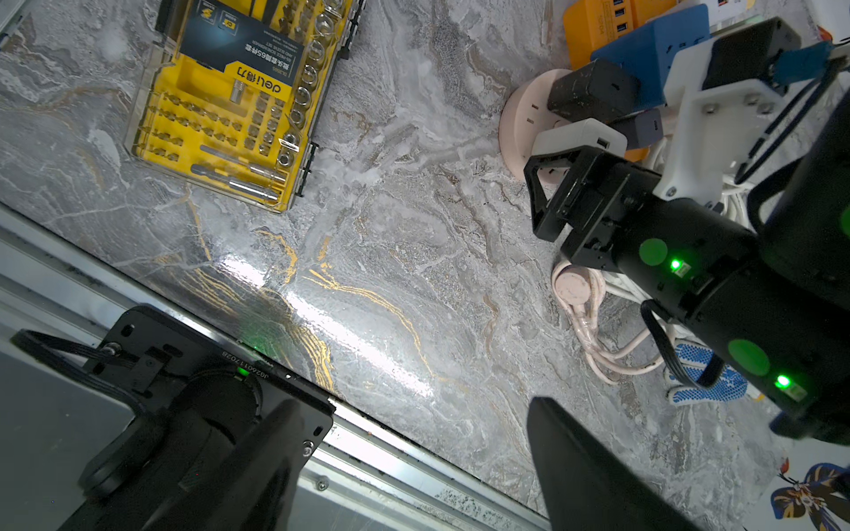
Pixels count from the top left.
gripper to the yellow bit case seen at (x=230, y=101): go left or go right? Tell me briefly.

It's left for the yellow bit case.

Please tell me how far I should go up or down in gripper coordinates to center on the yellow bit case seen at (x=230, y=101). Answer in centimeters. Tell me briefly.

The gripper should go 8.1 centimeters up.

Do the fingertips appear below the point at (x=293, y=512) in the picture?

No.

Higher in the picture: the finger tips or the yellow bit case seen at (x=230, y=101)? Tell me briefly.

The yellow bit case seen at (x=230, y=101) is higher in the picture.

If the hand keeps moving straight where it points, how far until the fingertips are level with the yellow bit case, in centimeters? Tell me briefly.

17.6 centimeters in the pointing direction.

